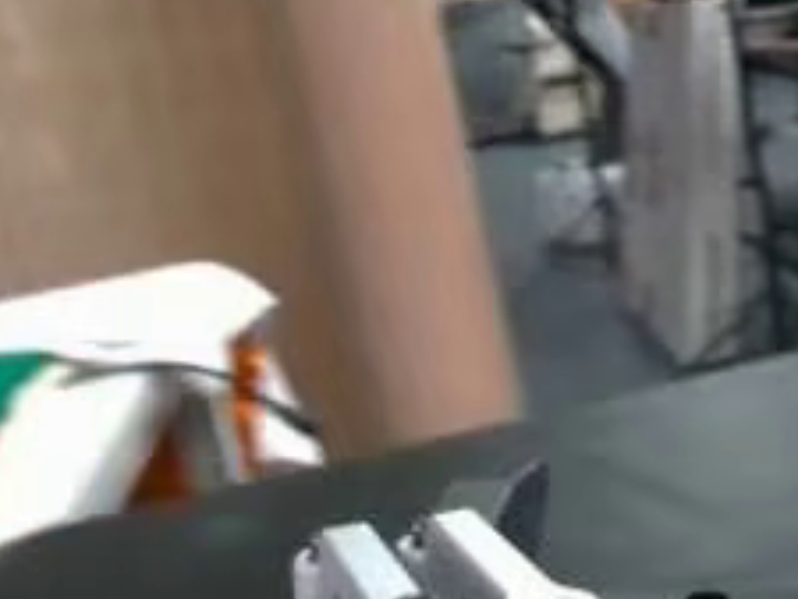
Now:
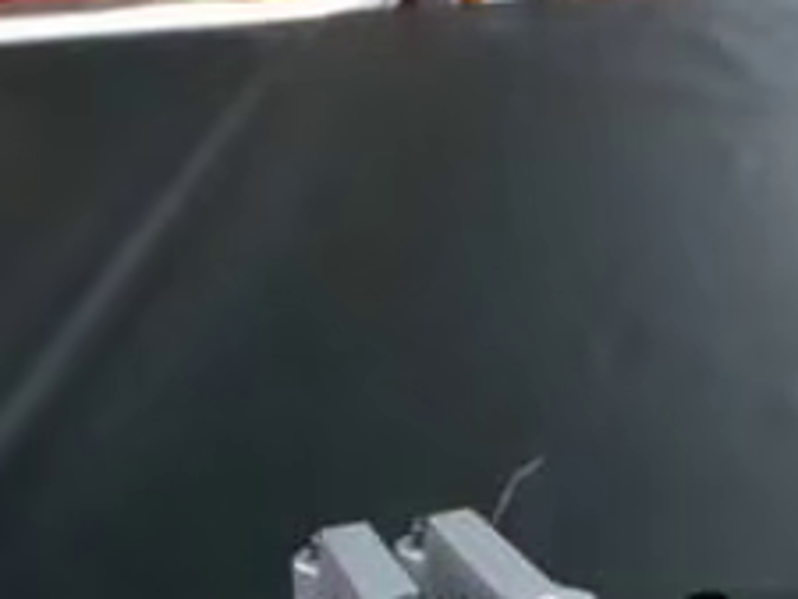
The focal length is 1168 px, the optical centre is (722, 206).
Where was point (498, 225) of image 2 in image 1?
out of view
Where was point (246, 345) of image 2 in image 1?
out of view
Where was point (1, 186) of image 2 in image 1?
out of view
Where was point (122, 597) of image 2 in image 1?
out of view
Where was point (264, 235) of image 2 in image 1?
out of view
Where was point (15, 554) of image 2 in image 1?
out of view
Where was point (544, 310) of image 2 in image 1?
out of view
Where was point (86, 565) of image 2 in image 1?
out of view
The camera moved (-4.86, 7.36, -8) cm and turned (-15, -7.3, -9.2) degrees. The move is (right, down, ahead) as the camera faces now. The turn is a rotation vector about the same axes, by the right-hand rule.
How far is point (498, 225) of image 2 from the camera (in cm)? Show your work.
Same point in image 1: out of view, so can't triangulate
Depth ≈ 47.4 cm
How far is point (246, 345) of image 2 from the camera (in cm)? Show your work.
Same point in image 1: out of view, so can't triangulate
Depth ≈ 40.9 cm
